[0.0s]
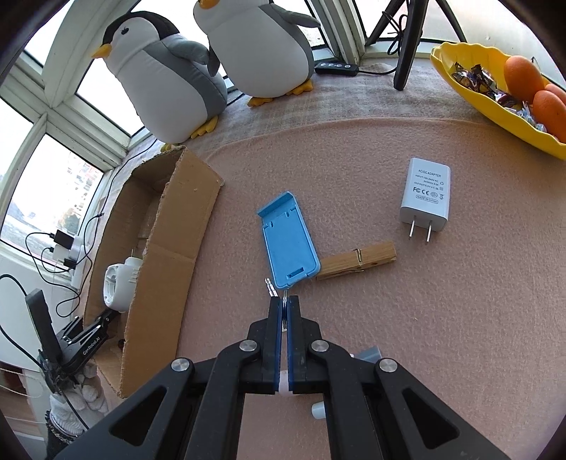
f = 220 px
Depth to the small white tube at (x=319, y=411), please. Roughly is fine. 11 cm.
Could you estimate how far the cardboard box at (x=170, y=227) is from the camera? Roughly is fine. 18 cm.
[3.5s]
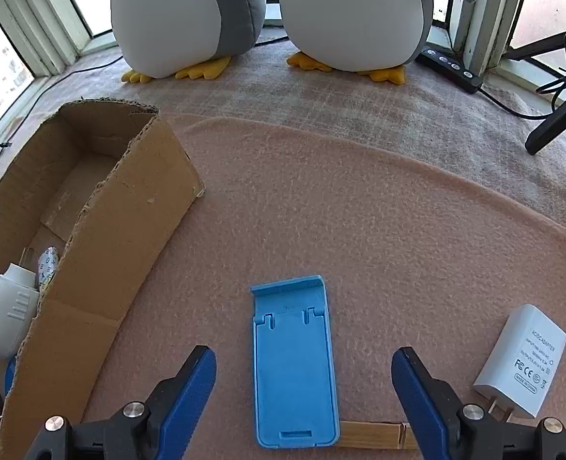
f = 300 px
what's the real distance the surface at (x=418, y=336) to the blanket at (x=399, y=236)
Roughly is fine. 5 cm.
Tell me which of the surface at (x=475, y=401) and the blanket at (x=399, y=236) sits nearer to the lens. The surface at (x=475, y=401).
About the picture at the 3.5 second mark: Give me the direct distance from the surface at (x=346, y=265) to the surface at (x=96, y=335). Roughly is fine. 14 cm.
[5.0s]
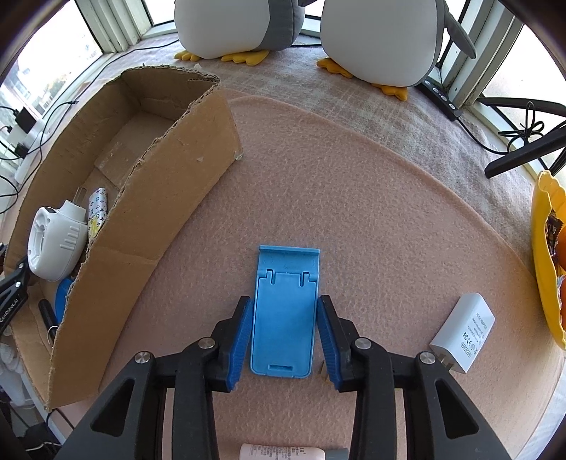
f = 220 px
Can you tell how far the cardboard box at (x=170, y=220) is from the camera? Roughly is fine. 11 cm.
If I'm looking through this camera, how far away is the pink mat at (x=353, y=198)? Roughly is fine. 14 cm.
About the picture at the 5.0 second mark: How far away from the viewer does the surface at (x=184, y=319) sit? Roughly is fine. 12 cm.
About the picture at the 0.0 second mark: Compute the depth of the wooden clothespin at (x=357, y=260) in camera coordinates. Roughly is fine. 14 cm.
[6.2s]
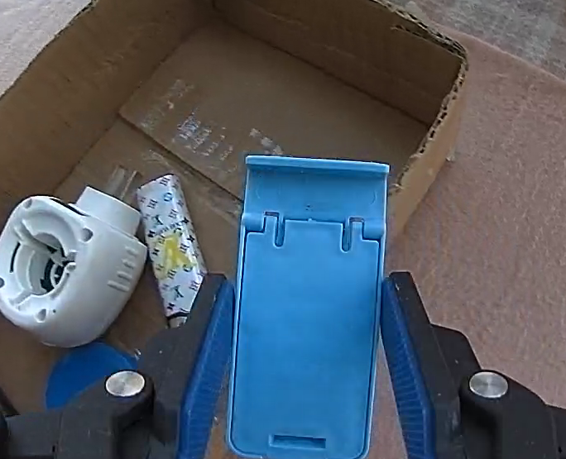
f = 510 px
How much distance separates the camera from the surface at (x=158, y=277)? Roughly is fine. 22 cm.
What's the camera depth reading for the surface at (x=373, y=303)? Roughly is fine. 12 cm.
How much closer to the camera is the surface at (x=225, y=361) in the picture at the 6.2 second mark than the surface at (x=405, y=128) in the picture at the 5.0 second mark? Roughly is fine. 6 cm.
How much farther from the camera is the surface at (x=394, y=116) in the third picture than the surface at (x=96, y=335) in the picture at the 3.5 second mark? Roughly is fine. 3 cm.
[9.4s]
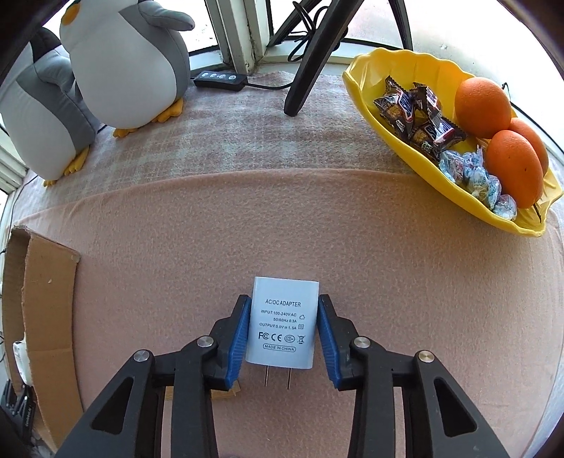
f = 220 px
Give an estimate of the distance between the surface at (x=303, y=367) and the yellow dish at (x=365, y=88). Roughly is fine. 19 cm.
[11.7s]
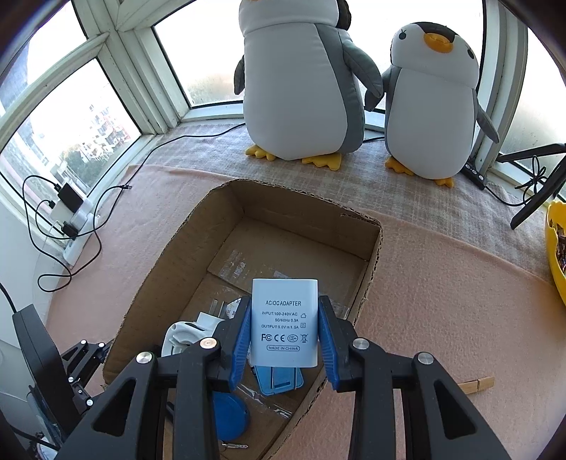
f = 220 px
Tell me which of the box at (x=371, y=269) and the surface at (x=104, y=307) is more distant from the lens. The surface at (x=104, y=307).
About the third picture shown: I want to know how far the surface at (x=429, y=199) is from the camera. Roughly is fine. 14 cm.
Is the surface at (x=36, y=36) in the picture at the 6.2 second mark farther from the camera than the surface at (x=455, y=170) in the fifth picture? Yes.
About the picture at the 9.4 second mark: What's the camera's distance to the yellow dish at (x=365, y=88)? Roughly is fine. 13 cm.
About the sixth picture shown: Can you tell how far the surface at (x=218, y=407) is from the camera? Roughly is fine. 14 cm.
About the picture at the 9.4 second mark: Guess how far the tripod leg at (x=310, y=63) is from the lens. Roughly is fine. 13 cm.
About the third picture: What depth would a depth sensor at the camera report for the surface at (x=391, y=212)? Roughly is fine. 14 cm.
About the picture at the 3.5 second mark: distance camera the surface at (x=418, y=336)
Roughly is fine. 13 cm.
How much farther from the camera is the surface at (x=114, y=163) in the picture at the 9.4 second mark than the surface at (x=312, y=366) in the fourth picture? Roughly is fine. 6 cm.
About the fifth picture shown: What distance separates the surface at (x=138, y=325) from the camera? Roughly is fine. 13 cm.
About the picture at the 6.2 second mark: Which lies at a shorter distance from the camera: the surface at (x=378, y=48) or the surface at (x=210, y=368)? The surface at (x=210, y=368).
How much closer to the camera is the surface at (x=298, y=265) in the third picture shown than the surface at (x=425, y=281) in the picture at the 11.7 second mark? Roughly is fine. 6 cm.
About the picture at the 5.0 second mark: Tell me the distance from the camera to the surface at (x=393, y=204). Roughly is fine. 14 cm.
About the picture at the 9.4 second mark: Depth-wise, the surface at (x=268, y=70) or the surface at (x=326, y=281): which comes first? The surface at (x=326, y=281).
